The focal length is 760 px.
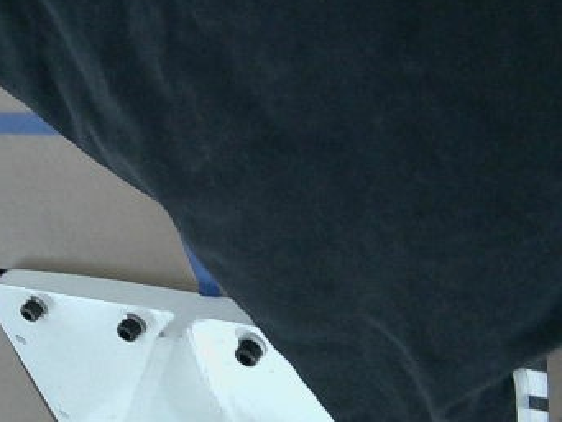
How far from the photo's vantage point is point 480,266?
209 millimetres

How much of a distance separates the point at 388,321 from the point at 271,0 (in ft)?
0.32

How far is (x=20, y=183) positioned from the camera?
327 millimetres

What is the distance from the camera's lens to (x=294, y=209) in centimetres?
23.2

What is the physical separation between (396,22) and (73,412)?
30.1 centimetres

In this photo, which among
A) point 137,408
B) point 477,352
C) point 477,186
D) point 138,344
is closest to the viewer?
point 477,186

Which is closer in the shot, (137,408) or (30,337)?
(137,408)

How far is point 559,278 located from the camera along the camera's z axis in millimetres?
205

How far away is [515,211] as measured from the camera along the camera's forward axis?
19.7cm

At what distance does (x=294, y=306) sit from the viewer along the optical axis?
0.814ft

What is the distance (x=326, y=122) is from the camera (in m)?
0.21

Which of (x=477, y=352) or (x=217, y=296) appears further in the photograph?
(x=217, y=296)

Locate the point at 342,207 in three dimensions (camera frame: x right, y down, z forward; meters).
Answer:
(0.018, -0.001, 0.224)

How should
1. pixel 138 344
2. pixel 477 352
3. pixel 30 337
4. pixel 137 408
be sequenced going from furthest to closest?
pixel 30 337 > pixel 138 344 > pixel 137 408 > pixel 477 352

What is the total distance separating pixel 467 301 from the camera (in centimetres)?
21.6

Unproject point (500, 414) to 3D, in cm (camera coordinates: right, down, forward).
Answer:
(7.0, 6.5, 24.7)

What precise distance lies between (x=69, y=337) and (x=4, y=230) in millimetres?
61

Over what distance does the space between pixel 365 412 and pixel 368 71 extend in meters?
0.12

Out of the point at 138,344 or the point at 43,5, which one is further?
the point at 138,344

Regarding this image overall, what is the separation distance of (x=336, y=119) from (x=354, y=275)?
0.05m

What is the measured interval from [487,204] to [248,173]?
72 mm

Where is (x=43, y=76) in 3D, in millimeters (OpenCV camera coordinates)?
(-84, -48, 267)

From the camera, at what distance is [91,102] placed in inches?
10.24
